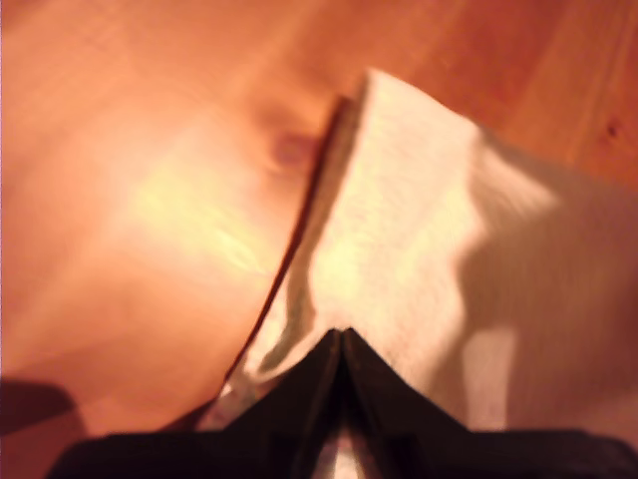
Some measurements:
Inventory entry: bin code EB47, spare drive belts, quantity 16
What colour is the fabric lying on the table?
The fabric is a pale cream or off-white colour.

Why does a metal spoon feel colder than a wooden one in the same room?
Metal conducts heat away from your hand faster than wood does.

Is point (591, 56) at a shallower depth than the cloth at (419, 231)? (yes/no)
No

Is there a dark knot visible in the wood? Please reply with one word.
Yes

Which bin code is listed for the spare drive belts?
EB47

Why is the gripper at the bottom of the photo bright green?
The gripper isn't bright green; it looks black.

